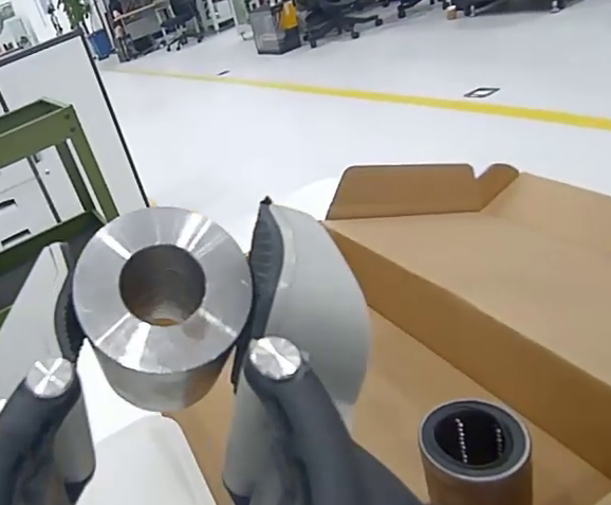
Nearer to camera: the spot at (33, 114), or the spot at (436, 86)?

Pretty sure it's the spot at (33, 114).

Compute the depth of the spot at (584, 19) in camera coordinates. Answer in cm.

I'd say 310 centimetres.

distance camera the spot at (447, 17)
Answer in cm.

It's roughly 382 centimetres from the lens.

I'm trying to tell which is farther from the camera, the spot at (45, 110) or the spot at (584, 128).

The spot at (584, 128) is the more distant one.

the depth at the spot at (275, 340) (cm)?

Estimated at 9 centimetres.

need distance the spot at (584, 128) to the spot at (275, 340)
Answer in cm.

Looks like 218 centimetres.

